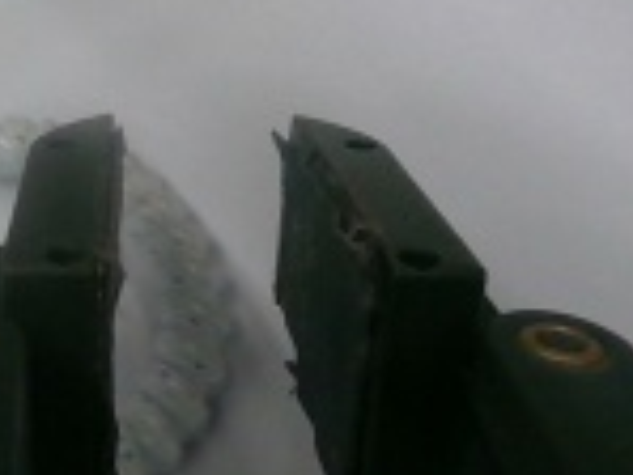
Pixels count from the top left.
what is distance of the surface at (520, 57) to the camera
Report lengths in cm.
14.4 centimeters
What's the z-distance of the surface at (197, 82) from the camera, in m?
0.133 meters
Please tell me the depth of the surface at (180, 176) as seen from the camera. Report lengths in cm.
12.6 centimeters
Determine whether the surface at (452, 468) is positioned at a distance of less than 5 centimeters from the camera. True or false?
False
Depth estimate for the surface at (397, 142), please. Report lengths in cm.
13.5 centimeters
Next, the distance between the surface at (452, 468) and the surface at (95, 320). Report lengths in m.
0.030 meters
